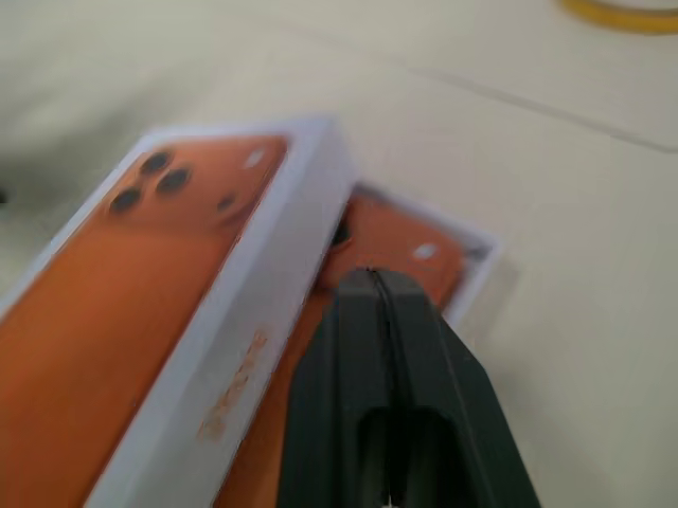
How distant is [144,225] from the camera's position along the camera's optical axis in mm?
146

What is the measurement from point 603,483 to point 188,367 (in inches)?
4.80

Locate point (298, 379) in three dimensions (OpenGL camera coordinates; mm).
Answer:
(-5, -19, -64)

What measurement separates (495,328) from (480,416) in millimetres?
101

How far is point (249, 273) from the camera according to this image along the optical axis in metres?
0.115

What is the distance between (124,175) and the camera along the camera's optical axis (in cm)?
17.4

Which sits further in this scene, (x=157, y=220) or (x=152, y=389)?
(x=157, y=220)

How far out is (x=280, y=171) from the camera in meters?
0.135

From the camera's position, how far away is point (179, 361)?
0.105 metres

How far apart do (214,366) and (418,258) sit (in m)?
0.083

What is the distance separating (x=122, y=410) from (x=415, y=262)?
103 mm

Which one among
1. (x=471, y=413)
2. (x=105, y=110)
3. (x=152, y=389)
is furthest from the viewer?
(x=105, y=110)

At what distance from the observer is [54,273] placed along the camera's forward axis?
0.150 m

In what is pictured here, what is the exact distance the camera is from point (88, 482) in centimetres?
9.4

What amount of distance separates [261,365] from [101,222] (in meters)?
0.089

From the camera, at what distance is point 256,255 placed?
11.7 centimetres

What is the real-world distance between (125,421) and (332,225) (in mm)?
84

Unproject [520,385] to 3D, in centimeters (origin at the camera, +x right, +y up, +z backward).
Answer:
(6.3, -4.5, -14.0)

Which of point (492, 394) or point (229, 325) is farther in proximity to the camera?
point (229, 325)

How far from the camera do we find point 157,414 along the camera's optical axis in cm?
9.8

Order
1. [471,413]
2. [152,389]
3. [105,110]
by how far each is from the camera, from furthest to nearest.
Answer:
[105,110] > [152,389] > [471,413]

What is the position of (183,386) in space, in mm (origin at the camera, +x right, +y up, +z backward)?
(-36, -32, -100)
